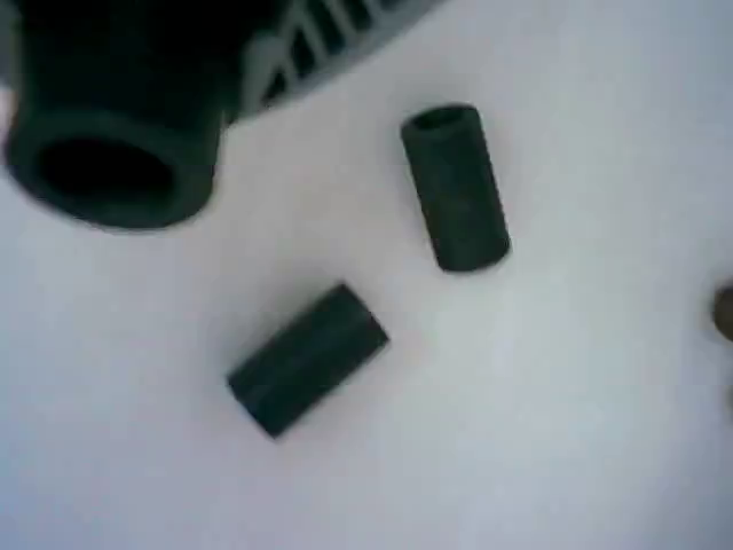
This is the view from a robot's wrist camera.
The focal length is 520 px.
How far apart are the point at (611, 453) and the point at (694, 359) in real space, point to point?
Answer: 5.1 centimeters
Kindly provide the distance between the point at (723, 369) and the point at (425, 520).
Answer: 13.5 centimeters
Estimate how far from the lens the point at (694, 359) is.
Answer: 21.1 centimeters
